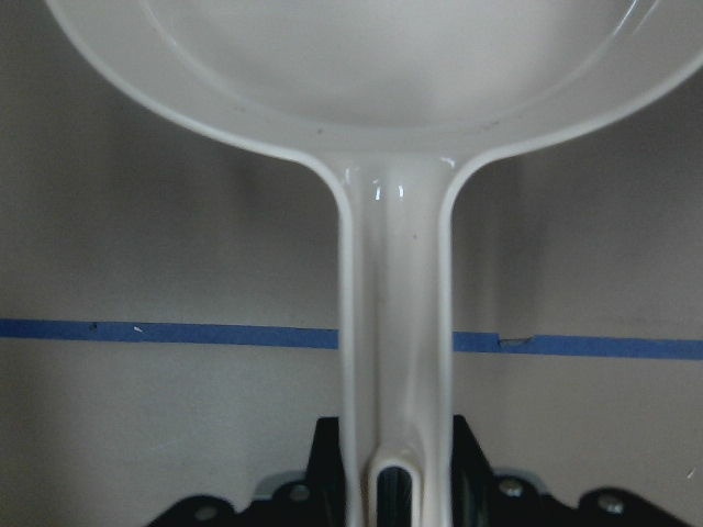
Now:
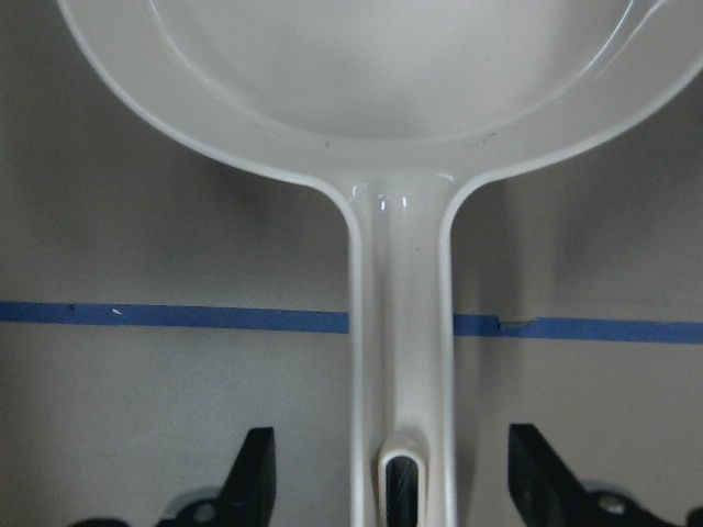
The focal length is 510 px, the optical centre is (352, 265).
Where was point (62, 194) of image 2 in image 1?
[86, 219]
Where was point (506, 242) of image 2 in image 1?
[507, 265]
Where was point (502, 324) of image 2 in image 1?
[502, 341]
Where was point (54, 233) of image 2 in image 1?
[78, 255]
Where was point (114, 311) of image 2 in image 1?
[136, 328]
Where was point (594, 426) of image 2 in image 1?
[588, 436]
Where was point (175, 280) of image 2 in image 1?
[193, 300]
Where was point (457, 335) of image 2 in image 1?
[457, 347]
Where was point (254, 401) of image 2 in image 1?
[268, 412]
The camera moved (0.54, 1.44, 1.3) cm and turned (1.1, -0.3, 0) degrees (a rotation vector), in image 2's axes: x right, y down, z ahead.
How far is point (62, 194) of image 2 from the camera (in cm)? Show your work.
In image 1: (86, 219)
Lens distortion: small
With the camera's turn undone = (86, 219) rotated by (-1.1, 0.3, 0) degrees = (90, 229)
Parallax in y = 229 - 194 = 35 px
Pixels from centre = 229 - 265 = -36 px
Depth = (focal length · move down - pixels from centre · move ahead) / parallax = (510 · 1.44 - (-36) · 1.3) / 35 = (734.4 - (-46.8)) / 35 = 781.2 / 35 = 22.3 cm
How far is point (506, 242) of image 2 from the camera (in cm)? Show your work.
In image 1: (507, 265)
Lens distortion: small
With the camera's turn undone = (507, 265) rotated by (-1.1, 0.3, 0) degrees = (510, 275)
Parallax in y = 275 - 242 = 33 px
Pixels from centre = 275 - 265 = 10 px
Depth = (focal length · move down - pixels from centre · move ahead) / parallax = (510 · 1.44 - 10 · 1.3) / 33 = (734.4 - 13) / 33 = 721.4 / 33 = 21.9 cm
